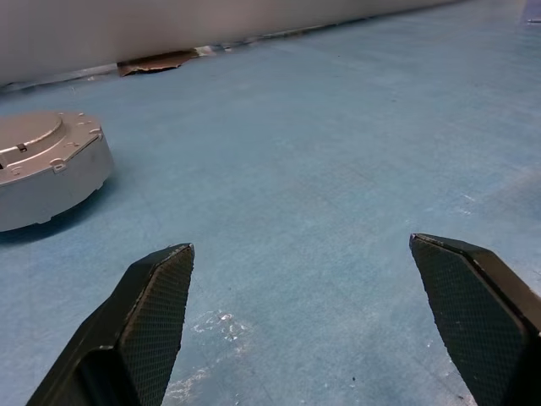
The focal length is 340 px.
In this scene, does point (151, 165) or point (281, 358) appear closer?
point (281, 358)

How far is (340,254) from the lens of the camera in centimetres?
16.4

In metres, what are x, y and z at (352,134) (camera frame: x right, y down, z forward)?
(0.063, -0.055, 0.256)

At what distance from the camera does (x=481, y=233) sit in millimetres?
169

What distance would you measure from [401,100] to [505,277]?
0.267m

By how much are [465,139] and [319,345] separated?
7.80 inches

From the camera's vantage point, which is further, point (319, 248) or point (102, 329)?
point (319, 248)

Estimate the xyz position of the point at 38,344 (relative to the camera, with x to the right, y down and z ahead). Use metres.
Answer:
(-0.093, 0.056, 0.132)

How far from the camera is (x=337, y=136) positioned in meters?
0.254

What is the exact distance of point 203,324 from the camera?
13.6 centimetres

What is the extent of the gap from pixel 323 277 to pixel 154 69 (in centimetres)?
40.3

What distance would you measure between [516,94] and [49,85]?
0.516 metres

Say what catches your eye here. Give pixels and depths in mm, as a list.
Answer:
- housing (46,169): 179 mm

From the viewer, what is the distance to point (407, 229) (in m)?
0.175

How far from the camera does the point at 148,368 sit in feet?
0.225

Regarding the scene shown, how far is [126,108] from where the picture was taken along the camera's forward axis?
32.0cm

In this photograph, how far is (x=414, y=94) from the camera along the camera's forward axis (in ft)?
1.017

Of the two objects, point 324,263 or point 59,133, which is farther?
point 59,133
